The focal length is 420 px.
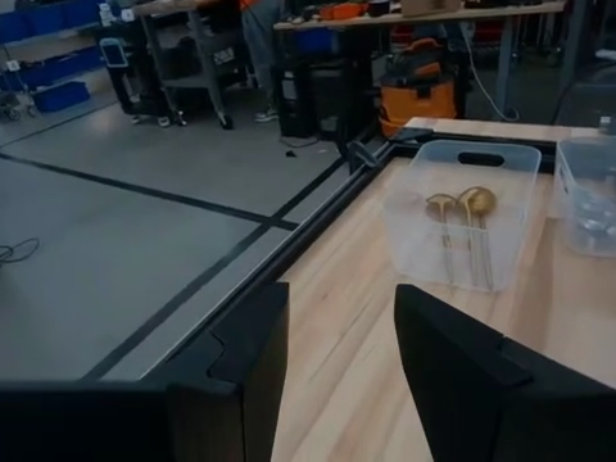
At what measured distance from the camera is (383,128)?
2.722m

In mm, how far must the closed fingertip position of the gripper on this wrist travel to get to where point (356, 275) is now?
366

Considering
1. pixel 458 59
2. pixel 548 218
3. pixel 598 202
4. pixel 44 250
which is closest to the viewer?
pixel 598 202

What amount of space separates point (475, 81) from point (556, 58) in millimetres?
1176

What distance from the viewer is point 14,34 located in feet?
15.189

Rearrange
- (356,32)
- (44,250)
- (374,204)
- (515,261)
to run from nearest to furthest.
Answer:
(515,261) < (374,204) < (44,250) < (356,32)

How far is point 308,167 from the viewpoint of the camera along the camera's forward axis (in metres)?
2.729

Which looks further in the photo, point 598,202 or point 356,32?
point 356,32

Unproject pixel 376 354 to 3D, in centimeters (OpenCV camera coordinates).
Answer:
(6.2, 11.2, 37.4)

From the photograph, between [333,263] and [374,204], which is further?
[374,204]

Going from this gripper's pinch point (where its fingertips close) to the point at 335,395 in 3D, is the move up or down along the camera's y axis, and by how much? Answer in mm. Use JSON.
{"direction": "down", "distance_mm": 118}

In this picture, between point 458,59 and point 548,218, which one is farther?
point 458,59

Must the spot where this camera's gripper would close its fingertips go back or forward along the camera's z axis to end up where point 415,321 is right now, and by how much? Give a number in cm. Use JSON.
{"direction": "back", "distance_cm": 1.9}

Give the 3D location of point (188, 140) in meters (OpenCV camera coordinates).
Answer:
(-1.011, -0.762, 3.512)

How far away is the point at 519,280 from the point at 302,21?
2962 millimetres

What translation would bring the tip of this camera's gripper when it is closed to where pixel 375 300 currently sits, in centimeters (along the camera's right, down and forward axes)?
(5.9, 5.3, 32.2)

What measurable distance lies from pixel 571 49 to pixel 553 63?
5.630 ft

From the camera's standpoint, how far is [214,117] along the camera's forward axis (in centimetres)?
391.2

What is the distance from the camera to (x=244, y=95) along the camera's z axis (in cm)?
432.6

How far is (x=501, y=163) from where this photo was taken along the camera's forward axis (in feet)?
1.741

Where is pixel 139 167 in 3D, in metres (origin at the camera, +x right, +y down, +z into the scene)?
(-1.284, -0.483, 3.169)

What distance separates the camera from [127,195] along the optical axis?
2777 millimetres

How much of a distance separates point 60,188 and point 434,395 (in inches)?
137.72

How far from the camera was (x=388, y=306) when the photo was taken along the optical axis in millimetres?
423

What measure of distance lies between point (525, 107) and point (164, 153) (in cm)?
268.9

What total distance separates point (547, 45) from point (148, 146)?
3.440 m

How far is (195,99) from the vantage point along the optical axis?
3.954 metres
